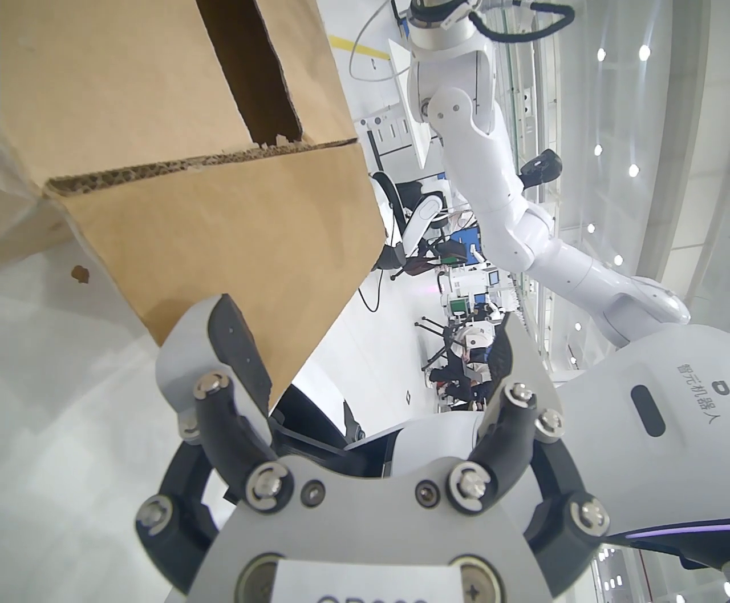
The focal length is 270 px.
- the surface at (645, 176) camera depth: 5.3m
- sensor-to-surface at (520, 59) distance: 5.0m
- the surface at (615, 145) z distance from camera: 5.3m
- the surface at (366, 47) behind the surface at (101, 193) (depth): 2.9m
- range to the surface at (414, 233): 2.1m
